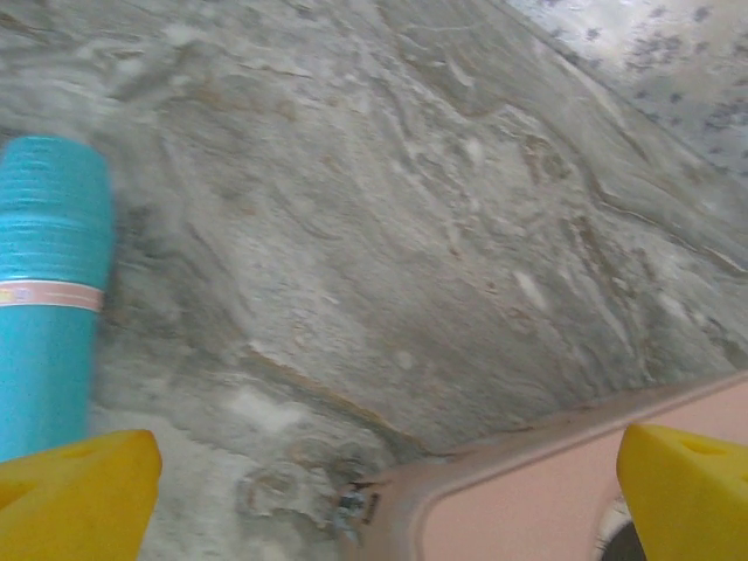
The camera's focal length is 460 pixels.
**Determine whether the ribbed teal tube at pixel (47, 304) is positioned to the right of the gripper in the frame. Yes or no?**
No.

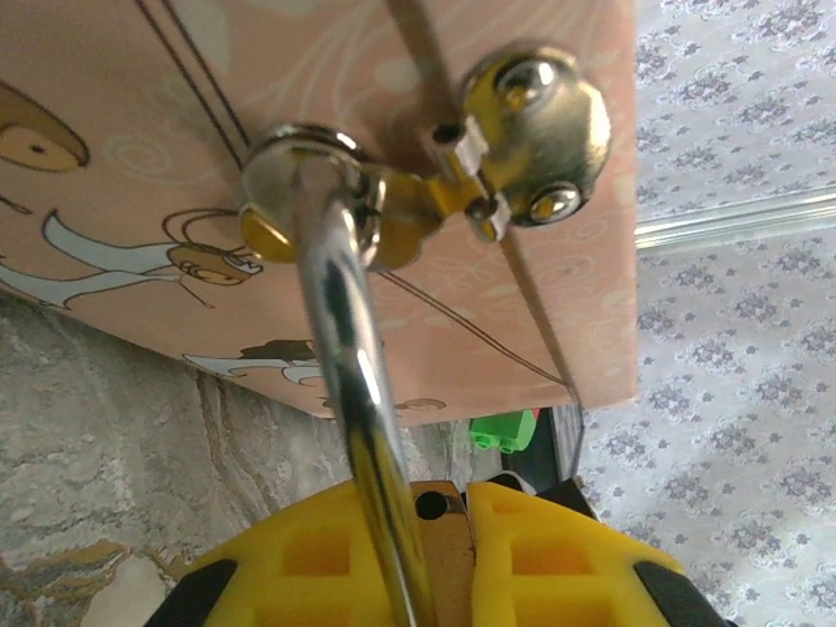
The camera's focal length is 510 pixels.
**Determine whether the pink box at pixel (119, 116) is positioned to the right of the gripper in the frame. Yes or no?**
No.

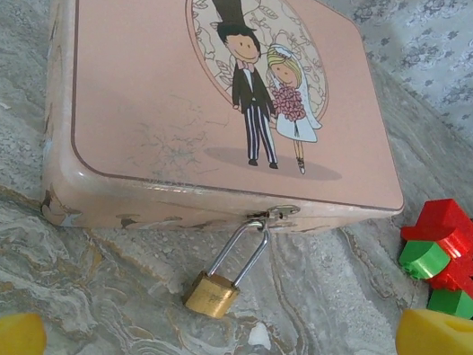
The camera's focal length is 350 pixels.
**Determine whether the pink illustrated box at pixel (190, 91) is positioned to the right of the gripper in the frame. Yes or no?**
No.

